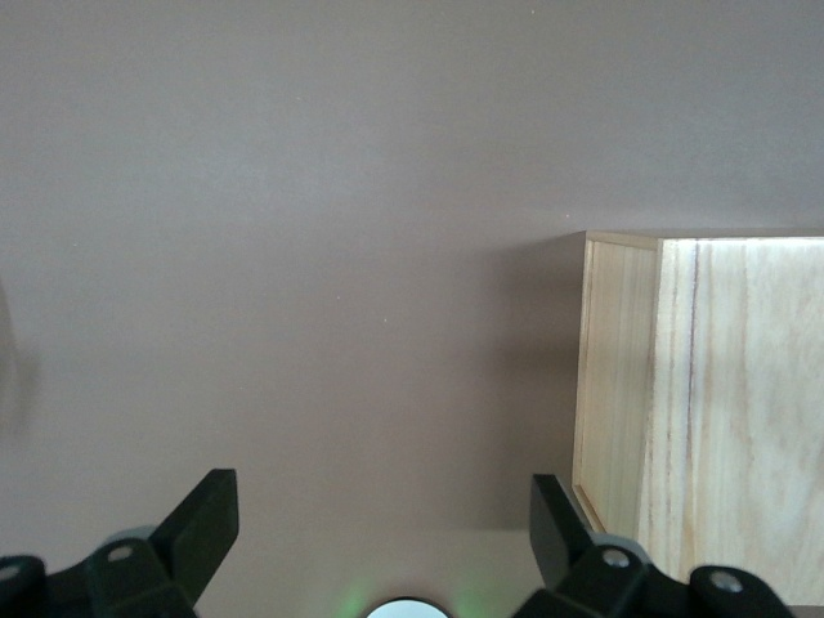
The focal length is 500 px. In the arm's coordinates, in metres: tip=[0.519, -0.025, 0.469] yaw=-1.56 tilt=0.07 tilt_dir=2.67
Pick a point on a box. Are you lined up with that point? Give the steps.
Box: pixel (695, 411)
Where the gripper would land: (420, 306)
Offset right in the image ~ 0.242 m
Offset up in the image ~ -0.069 m
Image right, in the arm's axes = (cos(yaw), sin(yaw)) = (cos(-1.56), sin(-1.56)) = (0.011, -1.000)
Image up, in the arm's axes = (-sin(yaw), cos(yaw)) = (1.000, 0.011)
Move = offset right * image right + offset up * image up = 0.242 * (0.011, -1.000) + (-0.069) * (1.000, 0.011) = (-0.066, -0.243) m
New position = tip + move = (0.519, -0.025) + (-0.066, -0.243) = (0.453, -0.268) m
Length of the move = sqrt((-0.066)**2 + (-0.243)**2) = 0.252 m
Lined up (within 0.02 m)? 0.252 >= 0.02, so no
